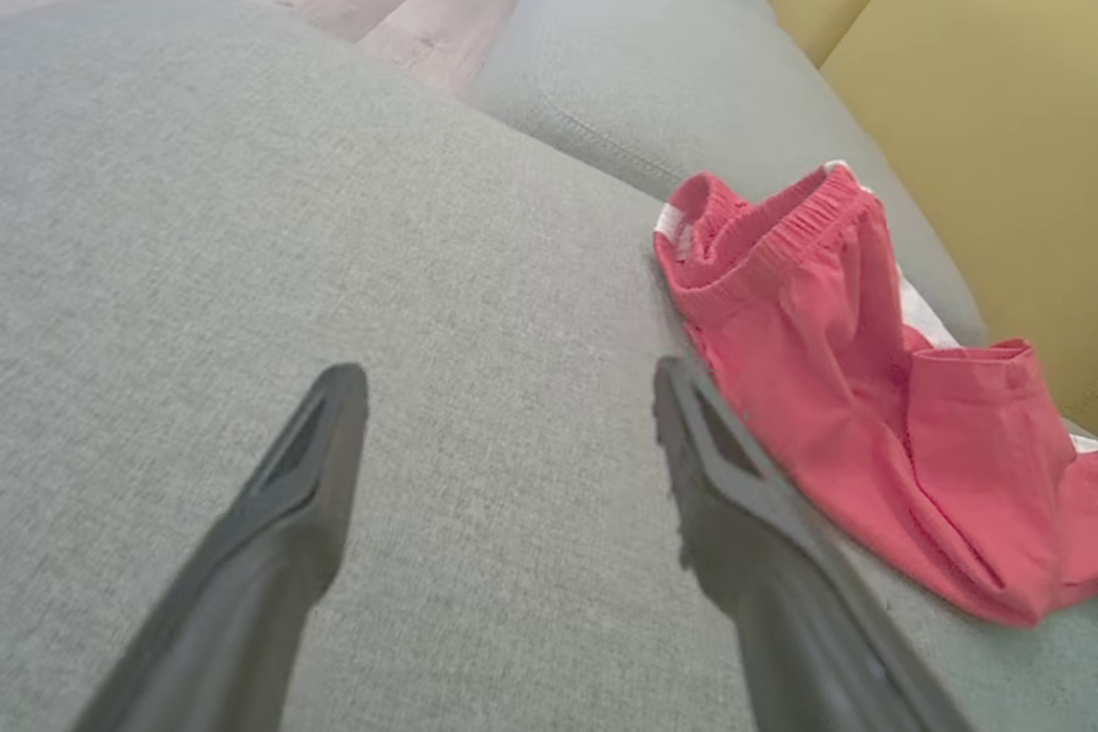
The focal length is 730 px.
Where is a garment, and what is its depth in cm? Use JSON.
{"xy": [912, 432], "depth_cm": 30.8}
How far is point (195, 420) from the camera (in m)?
0.20
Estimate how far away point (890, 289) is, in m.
0.29
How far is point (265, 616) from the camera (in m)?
0.07
